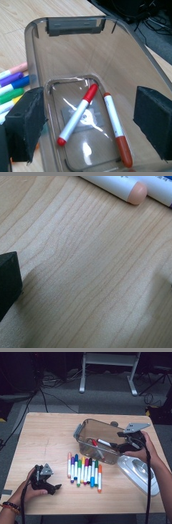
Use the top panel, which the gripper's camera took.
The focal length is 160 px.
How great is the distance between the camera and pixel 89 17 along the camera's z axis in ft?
0.827

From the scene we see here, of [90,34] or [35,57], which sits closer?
[35,57]

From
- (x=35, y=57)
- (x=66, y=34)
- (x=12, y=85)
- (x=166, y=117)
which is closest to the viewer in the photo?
(x=166, y=117)

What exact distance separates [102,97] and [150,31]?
1583 millimetres

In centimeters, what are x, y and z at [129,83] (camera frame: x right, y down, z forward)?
(7.3, -0.4, 27.1)

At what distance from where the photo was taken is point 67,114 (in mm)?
285

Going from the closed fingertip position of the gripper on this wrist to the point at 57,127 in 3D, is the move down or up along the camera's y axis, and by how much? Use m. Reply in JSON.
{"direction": "down", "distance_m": 0.066}

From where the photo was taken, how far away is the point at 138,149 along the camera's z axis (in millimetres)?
273

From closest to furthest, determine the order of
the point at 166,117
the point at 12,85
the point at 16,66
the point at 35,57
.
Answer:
the point at 166,117
the point at 35,57
the point at 12,85
the point at 16,66

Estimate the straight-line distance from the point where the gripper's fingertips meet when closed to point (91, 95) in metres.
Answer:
0.191

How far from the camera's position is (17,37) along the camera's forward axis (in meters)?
0.374

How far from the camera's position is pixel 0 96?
26.3 cm

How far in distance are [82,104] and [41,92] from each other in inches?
7.89

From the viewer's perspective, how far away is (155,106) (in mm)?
80

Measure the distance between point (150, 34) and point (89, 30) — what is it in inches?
61.70

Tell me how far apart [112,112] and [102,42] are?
0.420 feet

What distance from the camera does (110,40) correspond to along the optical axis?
28.0 cm

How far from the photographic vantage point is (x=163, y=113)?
0.075m

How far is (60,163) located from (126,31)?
23.0 centimetres

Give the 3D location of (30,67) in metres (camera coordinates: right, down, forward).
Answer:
(-0.063, -0.021, 0.171)

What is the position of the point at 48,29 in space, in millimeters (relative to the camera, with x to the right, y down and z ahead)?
(-58, -87, 234)

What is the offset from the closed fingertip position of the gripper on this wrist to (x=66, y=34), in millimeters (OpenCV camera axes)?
(-34, -92, 140)

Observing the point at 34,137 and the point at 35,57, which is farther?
the point at 35,57

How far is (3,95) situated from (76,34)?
0.166m

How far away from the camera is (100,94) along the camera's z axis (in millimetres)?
323

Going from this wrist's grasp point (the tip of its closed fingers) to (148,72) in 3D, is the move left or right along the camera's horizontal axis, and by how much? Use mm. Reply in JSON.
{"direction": "right", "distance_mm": 85}

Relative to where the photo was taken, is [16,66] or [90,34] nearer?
[90,34]
